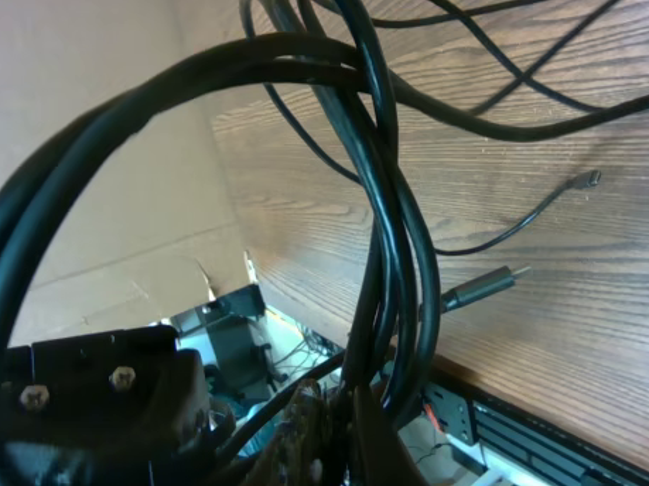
Along the camera's viewing axis, point (x=636, y=384) is 346 millimetres out.
Out of point (x=420, y=133) and point (x=573, y=223), the one further from the camera is point (x=420, y=133).
Of point (x=410, y=21) and point (x=103, y=373), the shallower in depth is point (x=103, y=373).
